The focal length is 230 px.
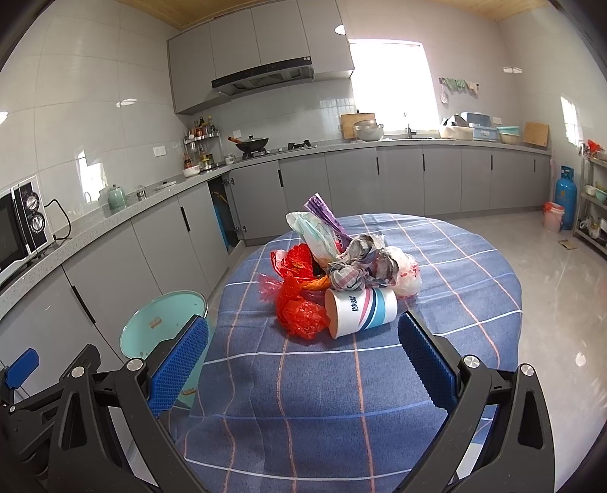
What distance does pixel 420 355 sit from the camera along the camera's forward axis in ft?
0.260

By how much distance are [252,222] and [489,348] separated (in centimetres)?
200.1

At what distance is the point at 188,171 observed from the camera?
168.9 cm

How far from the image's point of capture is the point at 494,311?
247mm

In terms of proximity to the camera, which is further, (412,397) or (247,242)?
(247,242)

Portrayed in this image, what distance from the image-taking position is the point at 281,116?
211.1cm

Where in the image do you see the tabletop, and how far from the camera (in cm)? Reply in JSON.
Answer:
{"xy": [454, 288], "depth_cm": 32.5}

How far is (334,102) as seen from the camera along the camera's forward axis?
6.635ft

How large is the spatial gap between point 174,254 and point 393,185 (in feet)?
5.580

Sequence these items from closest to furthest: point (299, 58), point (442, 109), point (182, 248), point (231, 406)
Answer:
1. point (231, 406)
2. point (182, 248)
3. point (299, 58)
4. point (442, 109)

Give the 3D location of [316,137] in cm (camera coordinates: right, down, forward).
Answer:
(16.1, -112.7, 219.3)

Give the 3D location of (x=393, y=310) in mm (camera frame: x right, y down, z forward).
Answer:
(120, 79, 279)

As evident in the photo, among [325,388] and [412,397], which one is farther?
[325,388]

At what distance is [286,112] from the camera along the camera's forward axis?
2.094 m

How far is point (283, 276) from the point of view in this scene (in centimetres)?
33.4

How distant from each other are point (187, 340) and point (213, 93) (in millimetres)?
2347

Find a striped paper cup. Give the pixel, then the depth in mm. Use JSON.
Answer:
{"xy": [359, 311], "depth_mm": 268}

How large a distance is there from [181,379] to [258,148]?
2147 mm

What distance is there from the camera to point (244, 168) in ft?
6.019
